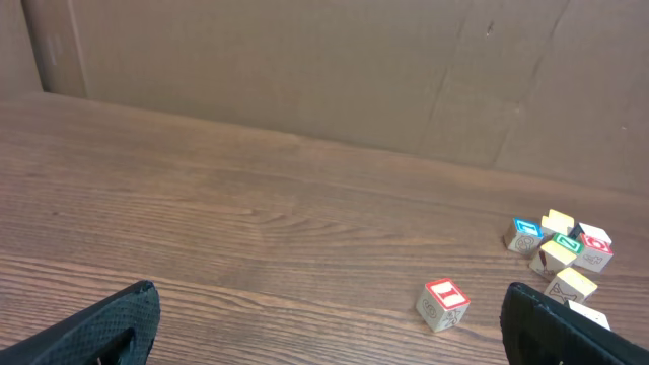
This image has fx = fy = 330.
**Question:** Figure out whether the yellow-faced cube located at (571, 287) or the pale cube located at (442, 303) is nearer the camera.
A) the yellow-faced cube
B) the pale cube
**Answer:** B

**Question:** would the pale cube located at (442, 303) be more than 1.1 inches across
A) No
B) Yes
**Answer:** B

